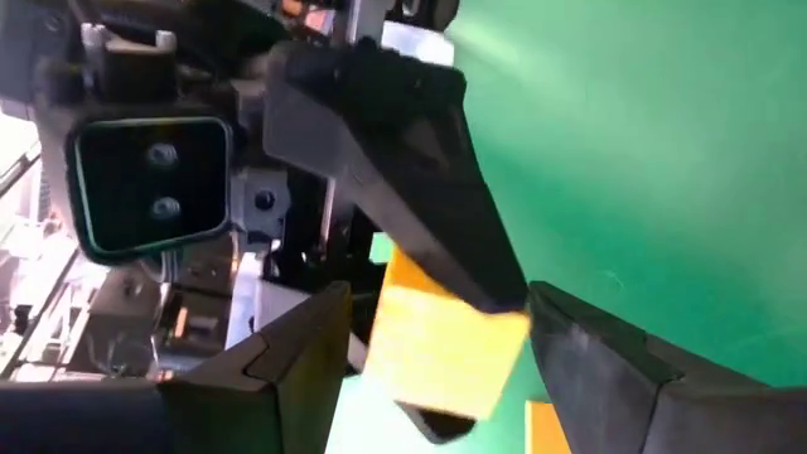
Input: depth from camera for the yellow wedge-shaped block at pixel <444, 352>
Use centimeters. Leave out the unit.
Output: 10.2
